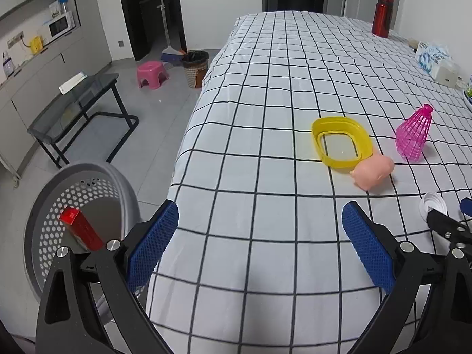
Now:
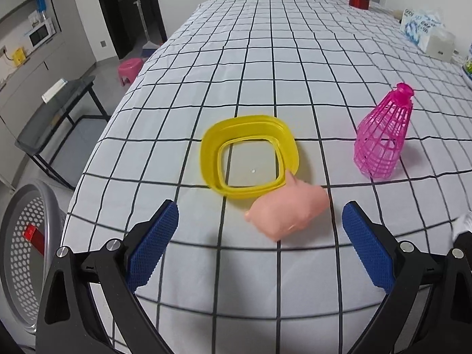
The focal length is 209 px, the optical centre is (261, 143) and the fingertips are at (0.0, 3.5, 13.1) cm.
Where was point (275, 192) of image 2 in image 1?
[368, 159]
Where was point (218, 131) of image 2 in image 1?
[317, 125]
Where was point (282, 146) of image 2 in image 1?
[357, 138]
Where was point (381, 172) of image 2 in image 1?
[413, 158]
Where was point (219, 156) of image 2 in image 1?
[319, 142]
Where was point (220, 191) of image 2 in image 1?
[328, 163]
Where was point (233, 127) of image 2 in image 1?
[326, 123]
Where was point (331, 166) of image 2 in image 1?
[385, 152]
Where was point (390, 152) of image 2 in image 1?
[418, 146]
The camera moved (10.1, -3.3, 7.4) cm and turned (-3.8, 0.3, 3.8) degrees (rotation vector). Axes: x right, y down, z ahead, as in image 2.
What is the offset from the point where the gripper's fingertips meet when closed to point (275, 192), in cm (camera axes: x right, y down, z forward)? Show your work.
In image 1: (368, 159)
Lens distortion: too large to triangulate
Depth: about 11.8 cm
Right of the camera = (x - centre x) * depth / focal length = (275 - 261) * 11.8 / 209 = 0.8 cm
Down from the camera = (y - centre y) * depth / focal length = (192 - 143) * 11.8 / 209 = 2.8 cm
From the fingertips = (right, down, depth) - fingertips = (0.8, 2.8, 11.8) - (0.0, 3.5, 13.1) = (0.8, -0.7, -1.3) cm
Between the fingers? maybe
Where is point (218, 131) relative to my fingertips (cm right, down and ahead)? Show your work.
In image 1: (317, 125)
Lens distortion: small
Corrected for the turn = (317, 125) rotated by (3.8, -0.3, -3.8) degrees = (315, 107)
Shift in x = 315 - 218 = 97 px
Pixels from centre = 315 - 261 = 54 px
Depth = (focal length * move right - pixels from centre * move ahead) / shift = (209 * 10.1 - 54 * 7.4) / 97 = (2110.9 - 399.6) / 97 = 1711.3 / 97 = 17.6 cm
Right of the camera = (x - centre x) * depth / focal length = (218 - 261) * 17.6 / 209 = -3.6 cm
Down from the camera = (y - centre y) * depth / focal length = (131 - 143) * 17.6 / 209 = -1.0 cm
From the fingertips = (right, down, depth) - fingertips = (-3.6, -1.0, 17.6) - (0.0, 3.5, 13.1) = (-3.6, -4.5, 4.5) cm
Between the fingers? no
